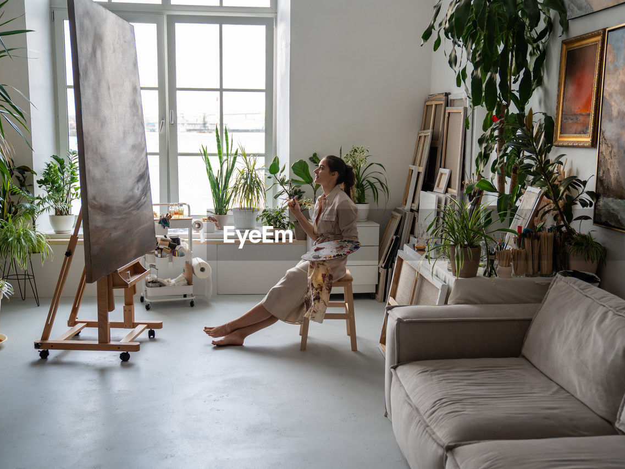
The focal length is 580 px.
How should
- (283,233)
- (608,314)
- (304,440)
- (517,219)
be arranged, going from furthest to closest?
(283,233), (517,219), (304,440), (608,314)

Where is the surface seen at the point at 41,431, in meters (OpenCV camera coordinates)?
(-1.24, 0.91, 2.65)

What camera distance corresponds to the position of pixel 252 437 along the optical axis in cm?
263

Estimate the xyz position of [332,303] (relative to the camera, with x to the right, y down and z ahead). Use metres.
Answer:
(0.14, 0.46, 3.83)

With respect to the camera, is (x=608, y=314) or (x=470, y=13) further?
(x=470, y=13)

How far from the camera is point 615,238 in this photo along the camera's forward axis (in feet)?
8.74

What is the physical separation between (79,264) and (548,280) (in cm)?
385

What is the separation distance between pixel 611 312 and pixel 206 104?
4225 millimetres

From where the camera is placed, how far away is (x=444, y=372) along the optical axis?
7.75ft

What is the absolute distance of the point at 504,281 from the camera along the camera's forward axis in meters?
2.80

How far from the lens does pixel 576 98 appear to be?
9.42 feet

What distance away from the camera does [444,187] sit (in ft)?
14.5

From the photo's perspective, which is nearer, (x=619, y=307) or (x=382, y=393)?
(x=619, y=307)

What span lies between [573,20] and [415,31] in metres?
2.30

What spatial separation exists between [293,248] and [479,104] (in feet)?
8.36

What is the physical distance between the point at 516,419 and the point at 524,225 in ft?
4.29

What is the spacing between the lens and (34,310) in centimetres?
455

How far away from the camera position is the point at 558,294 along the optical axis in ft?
8.20

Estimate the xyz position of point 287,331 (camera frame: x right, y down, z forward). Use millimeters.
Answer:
(-178, 698, 4164)

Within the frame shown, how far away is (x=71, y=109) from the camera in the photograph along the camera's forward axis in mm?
5354

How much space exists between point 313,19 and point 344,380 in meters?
3.17

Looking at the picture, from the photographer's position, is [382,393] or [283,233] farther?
[283,233]

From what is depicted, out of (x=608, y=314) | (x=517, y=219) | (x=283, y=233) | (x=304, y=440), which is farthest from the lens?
(x=283, y=233)
